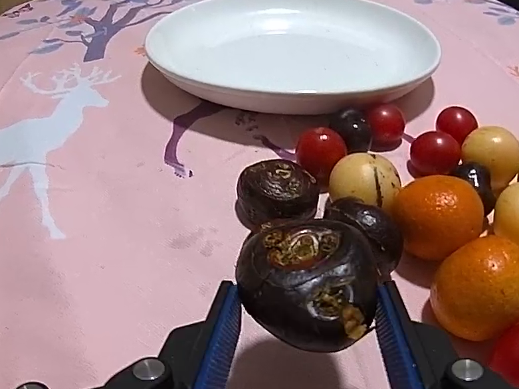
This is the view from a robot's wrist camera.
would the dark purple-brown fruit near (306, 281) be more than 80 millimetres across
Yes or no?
no

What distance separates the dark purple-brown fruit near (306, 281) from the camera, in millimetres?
It's roughly 108 millimetres from the lens.

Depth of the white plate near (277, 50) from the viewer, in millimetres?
Close to 367 millimetres.

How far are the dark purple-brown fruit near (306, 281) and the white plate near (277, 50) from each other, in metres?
~0.305 metres

